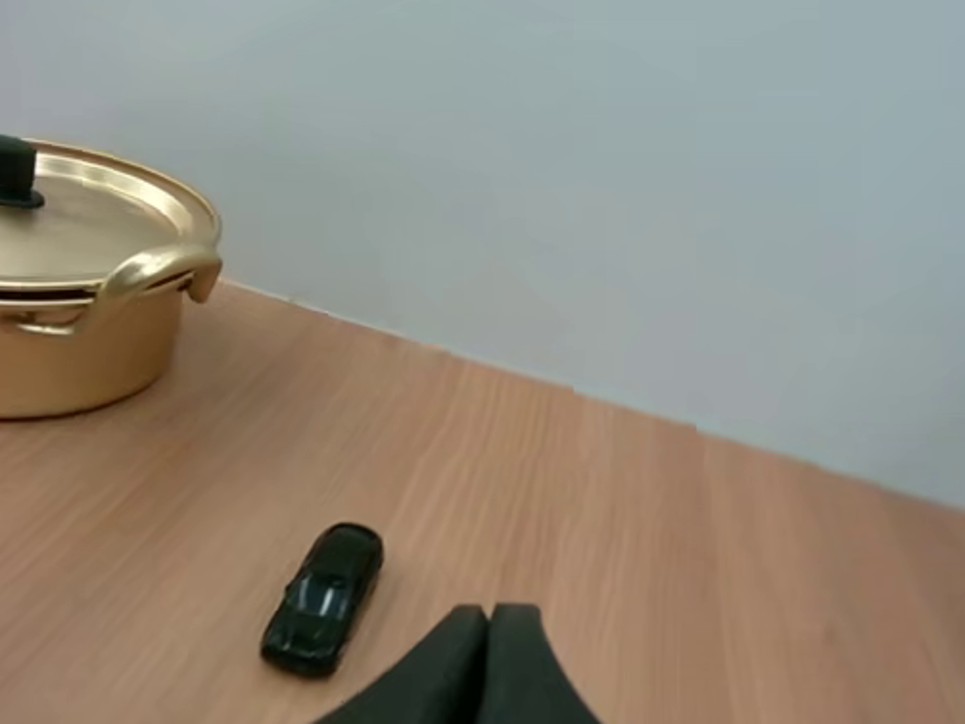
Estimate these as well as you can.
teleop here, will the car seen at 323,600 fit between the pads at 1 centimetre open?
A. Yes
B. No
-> B. No
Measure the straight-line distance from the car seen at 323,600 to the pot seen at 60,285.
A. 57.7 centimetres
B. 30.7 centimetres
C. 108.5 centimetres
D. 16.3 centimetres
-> D. 16.3 centimetres
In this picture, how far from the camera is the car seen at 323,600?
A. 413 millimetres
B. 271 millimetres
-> B. 271 millimetres
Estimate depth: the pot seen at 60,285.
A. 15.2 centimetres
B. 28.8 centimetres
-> B. 28.8 centimetres
